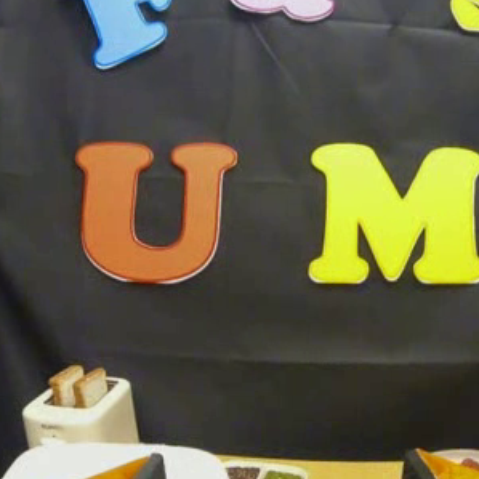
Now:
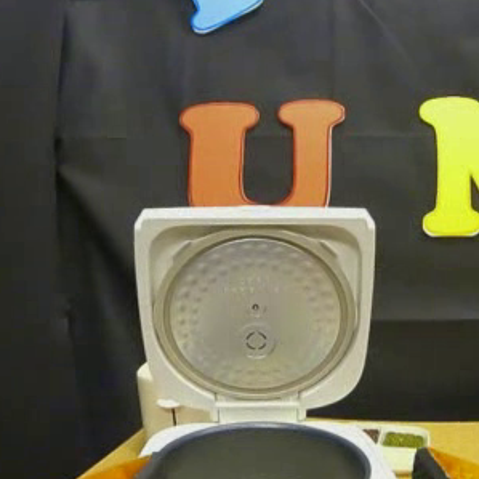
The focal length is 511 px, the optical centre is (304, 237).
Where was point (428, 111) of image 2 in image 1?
[320, 157]
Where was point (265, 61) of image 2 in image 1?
[162, 101]
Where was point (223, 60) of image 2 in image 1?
[121, 98]
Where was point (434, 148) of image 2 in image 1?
[324, 195]
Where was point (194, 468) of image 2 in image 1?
out of view
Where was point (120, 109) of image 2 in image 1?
[19, 144]
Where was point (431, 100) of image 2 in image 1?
[324, 146]
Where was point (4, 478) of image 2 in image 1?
out of view
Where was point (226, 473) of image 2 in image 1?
out of view
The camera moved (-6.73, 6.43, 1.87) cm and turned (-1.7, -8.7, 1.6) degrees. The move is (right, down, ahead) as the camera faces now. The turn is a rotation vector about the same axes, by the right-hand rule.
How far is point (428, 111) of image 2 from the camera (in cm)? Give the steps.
Same point in image 1: (320, 157)
Lens distortion: too large to triangulate
Depth by eye ≈ 90.1 cm
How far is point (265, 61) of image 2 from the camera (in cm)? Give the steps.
Same point in image 1: (162, 101)
Lens distortion: too large to triangulate
Depth by eye ≈ 93.8 cm
